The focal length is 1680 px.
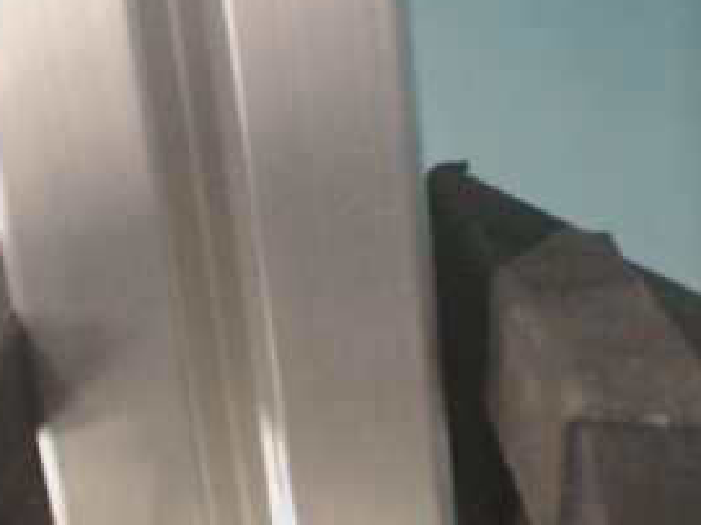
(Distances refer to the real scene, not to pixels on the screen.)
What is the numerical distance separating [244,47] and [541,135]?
13.31 inches

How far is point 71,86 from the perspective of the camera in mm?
109

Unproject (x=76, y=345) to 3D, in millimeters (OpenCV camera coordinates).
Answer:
(-19, 6, 116)

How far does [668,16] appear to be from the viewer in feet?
1.397

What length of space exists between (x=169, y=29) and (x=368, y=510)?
0.037m

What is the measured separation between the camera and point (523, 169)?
44.6 cm

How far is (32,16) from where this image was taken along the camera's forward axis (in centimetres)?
10.7

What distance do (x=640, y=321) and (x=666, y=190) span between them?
34.8 centimetres

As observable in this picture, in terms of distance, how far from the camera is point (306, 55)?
0.360ft

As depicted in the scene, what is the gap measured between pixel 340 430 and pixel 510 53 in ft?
1.055

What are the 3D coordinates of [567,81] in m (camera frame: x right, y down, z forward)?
(0.055, -0.046, 0.435)

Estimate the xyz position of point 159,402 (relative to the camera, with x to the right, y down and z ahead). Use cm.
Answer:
(-1.3, 1.0, 11.8)

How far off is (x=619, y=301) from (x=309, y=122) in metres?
0.023

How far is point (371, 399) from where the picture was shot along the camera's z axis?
0.118 metres

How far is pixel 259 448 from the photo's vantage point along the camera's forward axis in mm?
123

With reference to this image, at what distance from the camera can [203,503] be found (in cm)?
12.1

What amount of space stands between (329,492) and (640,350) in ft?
0.093

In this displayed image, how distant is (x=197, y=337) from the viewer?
0.118 m
